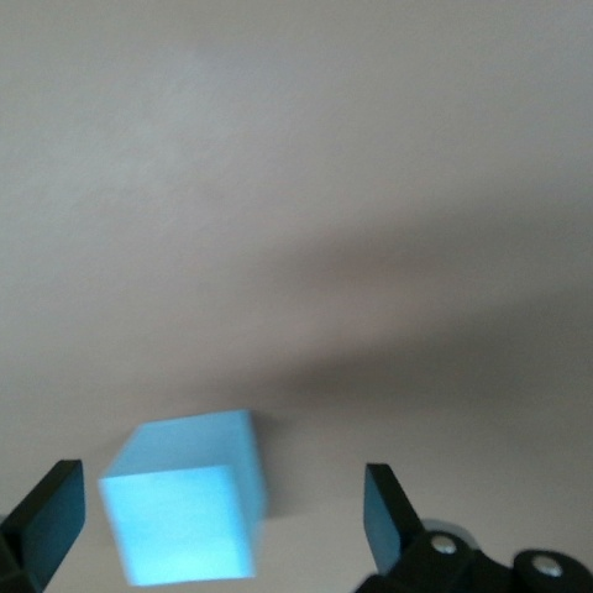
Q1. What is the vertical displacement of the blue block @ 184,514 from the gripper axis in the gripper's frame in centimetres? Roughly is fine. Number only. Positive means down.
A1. 3

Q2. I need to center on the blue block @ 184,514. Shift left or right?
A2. left

